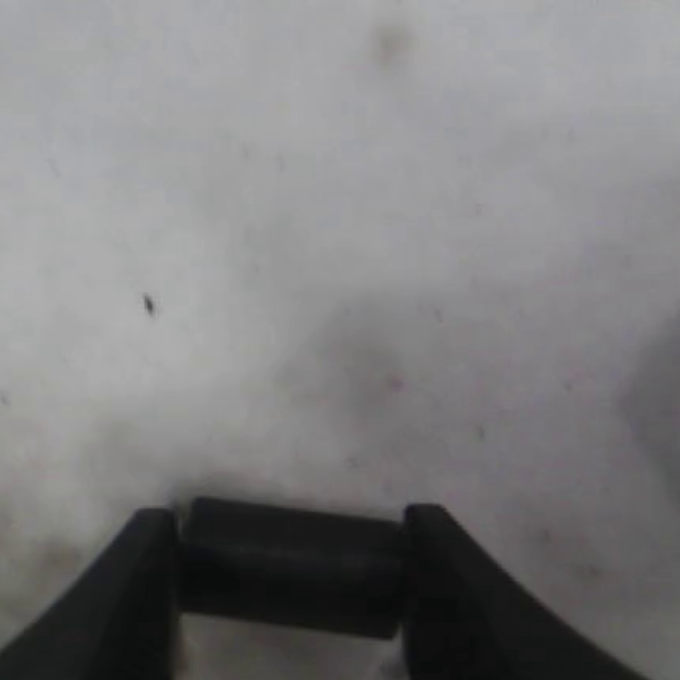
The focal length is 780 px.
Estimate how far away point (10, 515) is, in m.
0.13
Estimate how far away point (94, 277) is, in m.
0.12
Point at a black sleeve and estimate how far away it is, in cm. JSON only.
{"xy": [291, 569], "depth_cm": 11.8}
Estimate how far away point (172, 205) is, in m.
0.12
